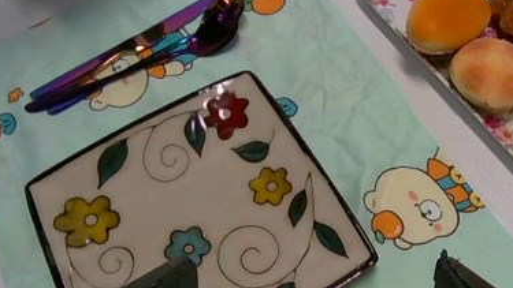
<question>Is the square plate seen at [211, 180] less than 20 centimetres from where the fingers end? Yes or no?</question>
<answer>no</answer>
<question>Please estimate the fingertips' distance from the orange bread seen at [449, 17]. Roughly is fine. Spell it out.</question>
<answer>thirty-five centimetres</answer>
